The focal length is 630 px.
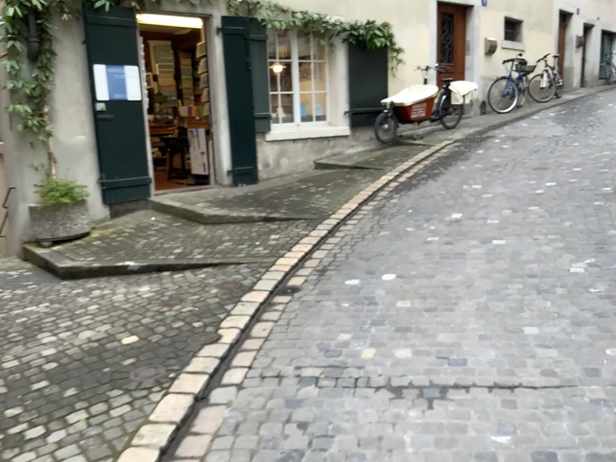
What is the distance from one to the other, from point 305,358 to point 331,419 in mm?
656

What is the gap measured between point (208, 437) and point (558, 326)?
2.04 metres

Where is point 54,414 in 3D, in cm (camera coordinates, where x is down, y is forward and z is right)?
(87, 297, -121)

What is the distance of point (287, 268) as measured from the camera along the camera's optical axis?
4981mm

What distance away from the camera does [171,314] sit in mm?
4130

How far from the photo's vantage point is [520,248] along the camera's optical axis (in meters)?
4.93

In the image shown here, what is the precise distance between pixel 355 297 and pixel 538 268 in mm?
1336

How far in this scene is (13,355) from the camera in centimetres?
369

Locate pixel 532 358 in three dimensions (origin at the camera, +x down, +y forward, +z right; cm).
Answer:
(65, 321, 114)

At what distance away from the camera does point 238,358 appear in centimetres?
349

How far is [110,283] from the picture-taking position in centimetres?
497

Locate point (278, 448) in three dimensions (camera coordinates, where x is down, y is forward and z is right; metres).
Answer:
(0.91, 2.62, -0.12)

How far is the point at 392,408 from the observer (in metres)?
2.86

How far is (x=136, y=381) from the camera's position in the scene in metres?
3.22

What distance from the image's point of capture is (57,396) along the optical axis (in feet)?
10.3
